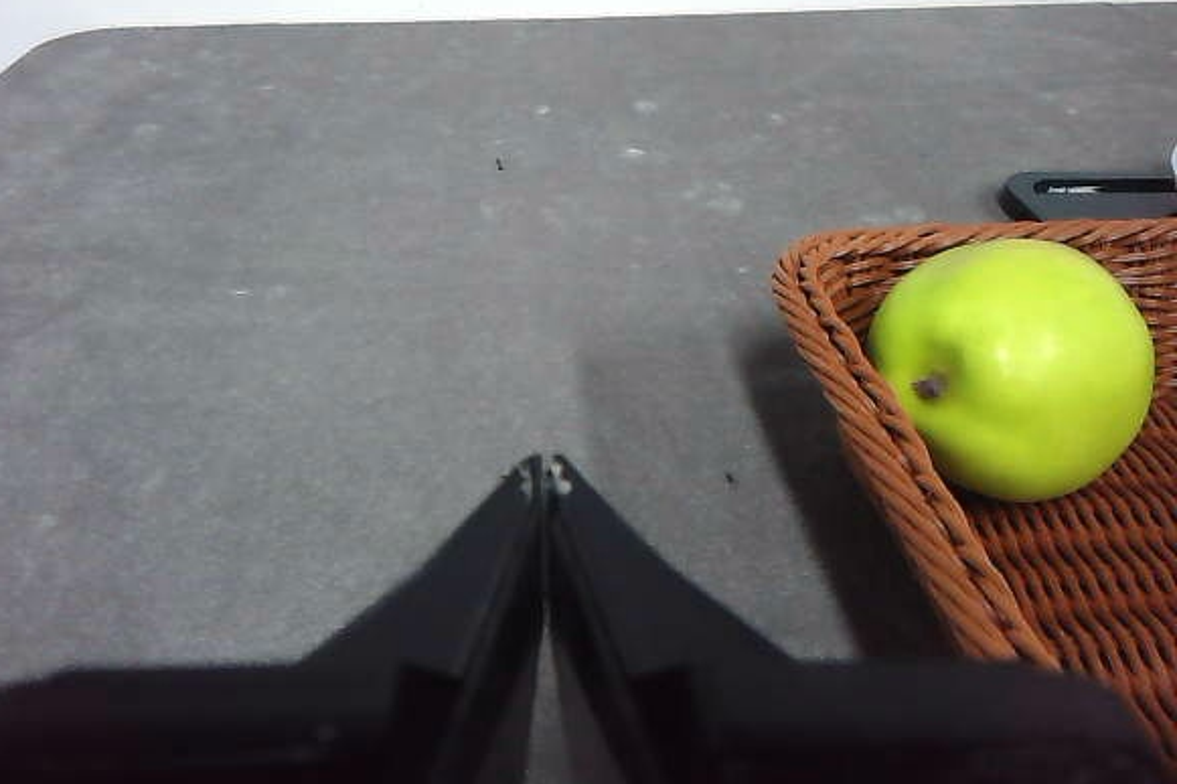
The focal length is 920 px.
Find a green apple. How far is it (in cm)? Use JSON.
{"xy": [1013, 365], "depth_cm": 23.6}
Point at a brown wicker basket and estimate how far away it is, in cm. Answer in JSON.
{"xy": [894, 442], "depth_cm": 22.5}
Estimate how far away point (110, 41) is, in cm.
71.0
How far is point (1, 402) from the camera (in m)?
0.343
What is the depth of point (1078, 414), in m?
0.236
